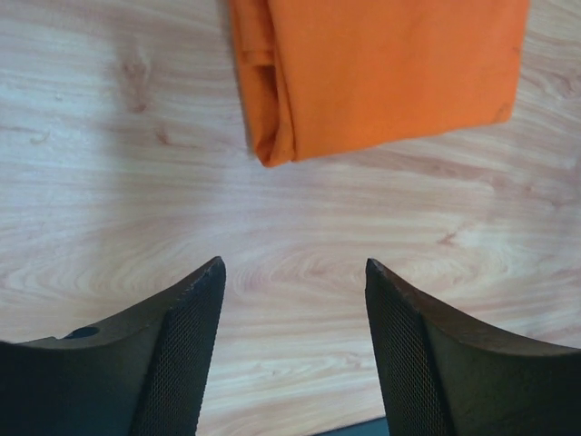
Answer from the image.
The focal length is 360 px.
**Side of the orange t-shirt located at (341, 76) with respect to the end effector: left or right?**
right

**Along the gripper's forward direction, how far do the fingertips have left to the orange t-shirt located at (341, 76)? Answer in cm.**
11.4

